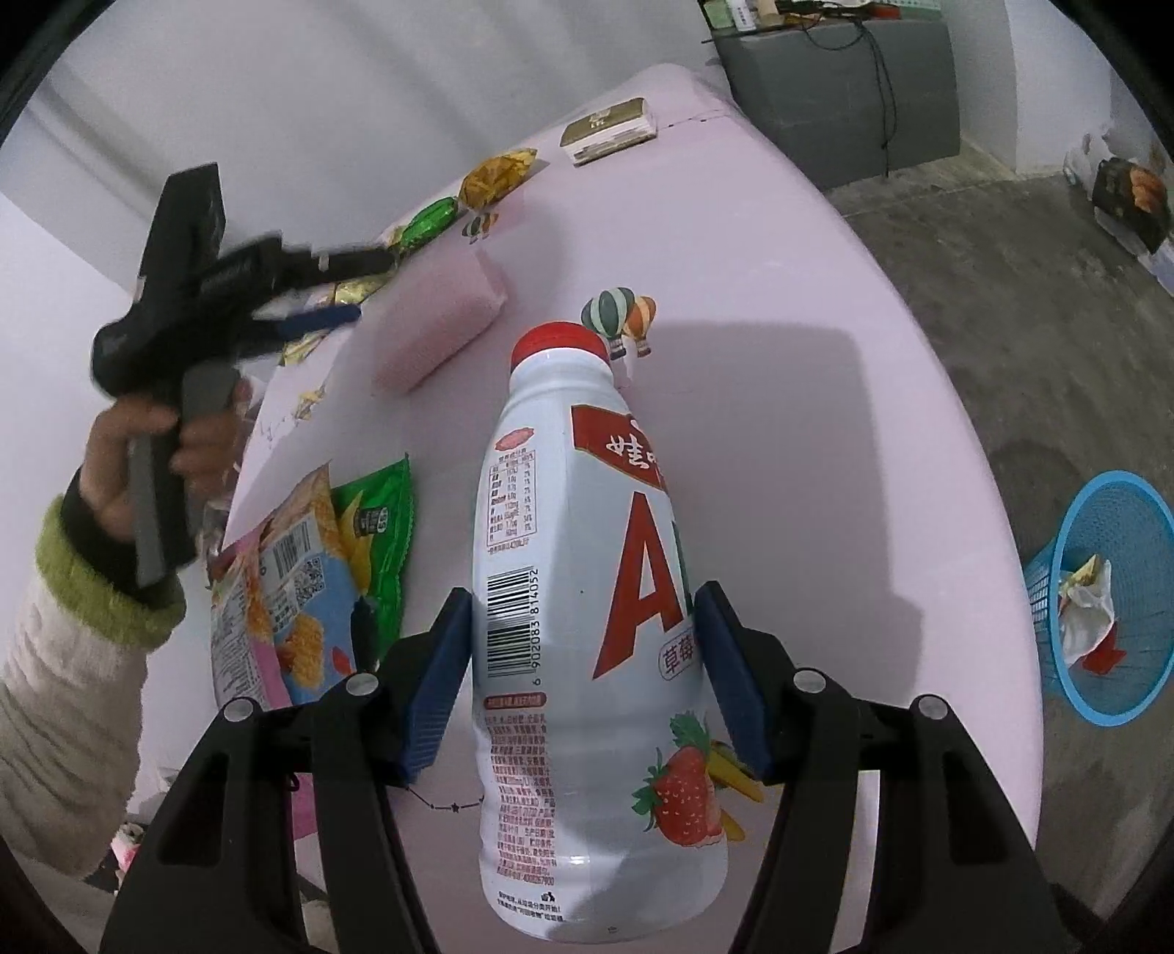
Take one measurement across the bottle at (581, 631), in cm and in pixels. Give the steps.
Physical size ≈ 5.4 cm
Edges: (474, 637), (692, 626)
Size in pixels = √((692 - 474)² + (637 - 626)²) = 218 px
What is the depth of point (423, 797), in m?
0.16
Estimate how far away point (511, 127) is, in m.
0.73
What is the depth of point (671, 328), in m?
0.19
